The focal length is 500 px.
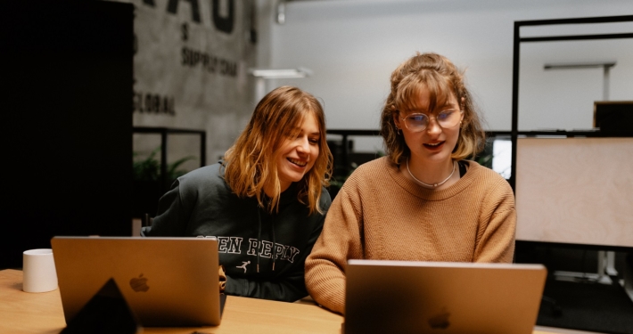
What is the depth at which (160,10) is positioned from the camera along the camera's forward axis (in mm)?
4922

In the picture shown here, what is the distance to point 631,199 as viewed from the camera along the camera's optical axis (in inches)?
96.8

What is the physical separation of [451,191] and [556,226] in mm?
1459

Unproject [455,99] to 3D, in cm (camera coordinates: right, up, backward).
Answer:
(38, 19, -138)

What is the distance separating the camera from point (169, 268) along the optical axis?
106 cm

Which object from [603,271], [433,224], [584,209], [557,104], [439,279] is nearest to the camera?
[439,279]

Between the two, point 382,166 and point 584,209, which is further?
point 584,209

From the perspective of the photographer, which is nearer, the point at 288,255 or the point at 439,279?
the point at 439,279

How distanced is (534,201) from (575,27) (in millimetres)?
4248

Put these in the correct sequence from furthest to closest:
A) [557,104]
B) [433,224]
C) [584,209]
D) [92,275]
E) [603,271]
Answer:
[557,104] → [603,271] → [584,209] → [433,224] → [92,275]

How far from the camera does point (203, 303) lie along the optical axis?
111 centimetres

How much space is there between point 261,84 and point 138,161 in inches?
119

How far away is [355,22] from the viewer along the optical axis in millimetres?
7078

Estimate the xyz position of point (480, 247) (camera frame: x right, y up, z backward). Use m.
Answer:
(0.46, -0.22, -1.40)

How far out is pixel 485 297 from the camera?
35.9 inches

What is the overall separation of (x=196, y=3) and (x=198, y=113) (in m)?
1.22

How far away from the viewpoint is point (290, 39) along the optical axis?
746 cm

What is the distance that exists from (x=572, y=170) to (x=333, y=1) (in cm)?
533

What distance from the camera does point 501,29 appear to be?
644cm

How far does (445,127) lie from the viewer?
137cm

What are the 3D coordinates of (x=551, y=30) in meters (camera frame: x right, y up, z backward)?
(2.90, 1.69, -6.20)

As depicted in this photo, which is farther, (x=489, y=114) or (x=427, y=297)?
(x=489, y=114)

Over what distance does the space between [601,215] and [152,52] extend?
4031 mm
